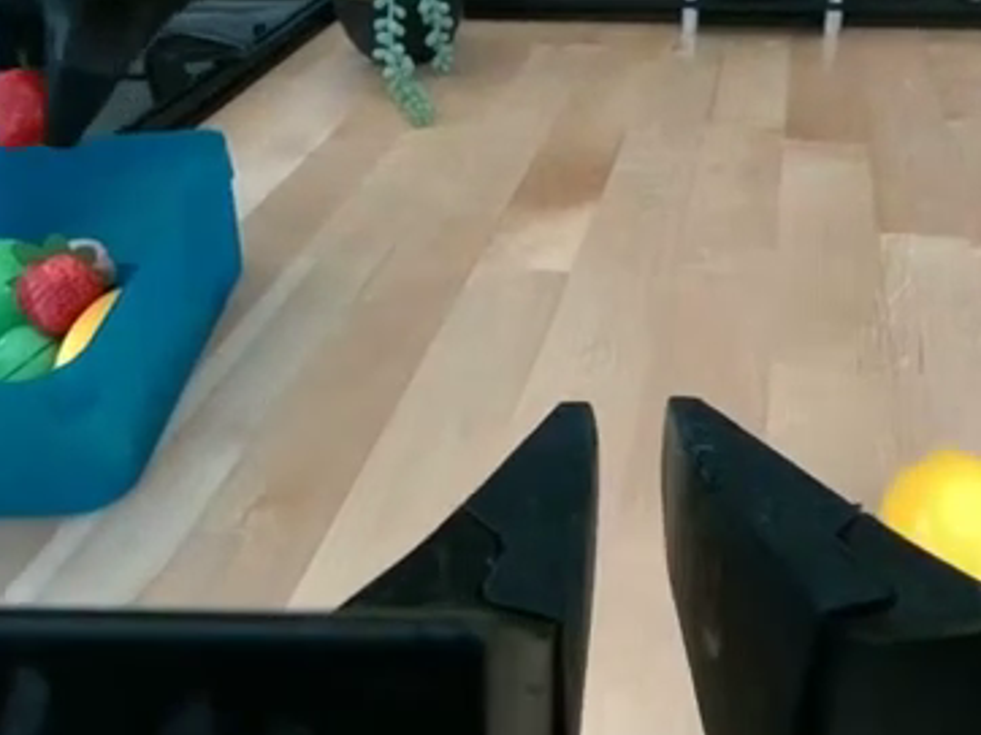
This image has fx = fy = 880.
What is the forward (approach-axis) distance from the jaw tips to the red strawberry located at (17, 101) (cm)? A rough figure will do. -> About 25 centimeters.
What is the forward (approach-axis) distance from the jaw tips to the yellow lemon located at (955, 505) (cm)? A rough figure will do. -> About 11 centimeters.
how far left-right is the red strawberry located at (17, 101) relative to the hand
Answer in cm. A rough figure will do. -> Left 22 centimeters.
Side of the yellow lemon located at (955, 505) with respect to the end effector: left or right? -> Right.
